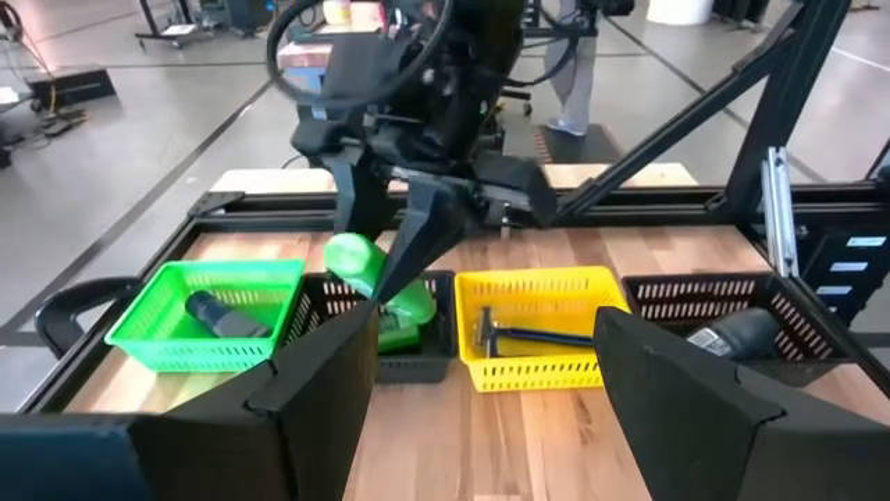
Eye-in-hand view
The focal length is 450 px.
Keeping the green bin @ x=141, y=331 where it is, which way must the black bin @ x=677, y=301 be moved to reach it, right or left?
left
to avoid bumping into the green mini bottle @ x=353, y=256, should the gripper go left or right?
right
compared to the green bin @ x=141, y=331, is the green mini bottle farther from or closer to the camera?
closer
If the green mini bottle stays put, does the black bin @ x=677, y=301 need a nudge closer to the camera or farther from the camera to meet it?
closer
